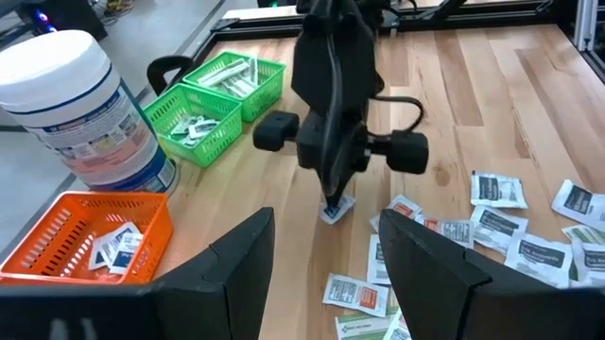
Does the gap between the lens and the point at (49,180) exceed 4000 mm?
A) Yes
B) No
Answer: B
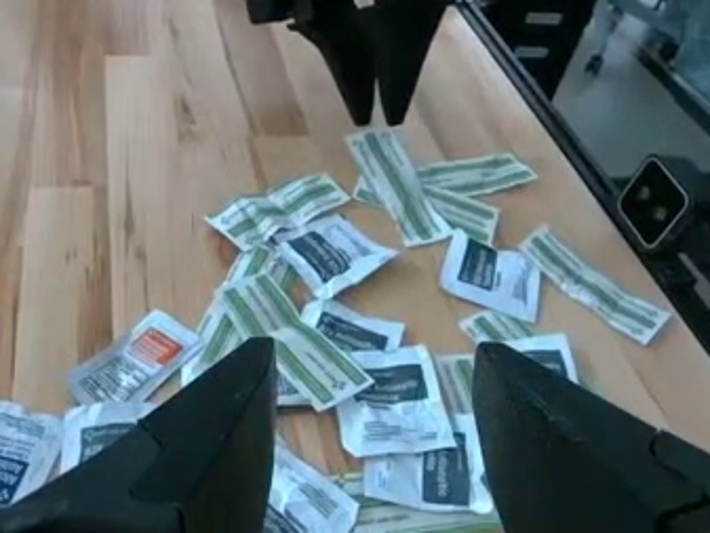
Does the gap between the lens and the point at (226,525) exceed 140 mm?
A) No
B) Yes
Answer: A
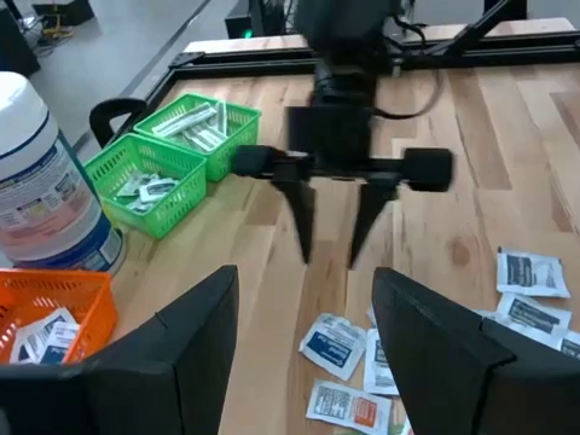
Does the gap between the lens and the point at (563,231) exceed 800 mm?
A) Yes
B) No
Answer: B
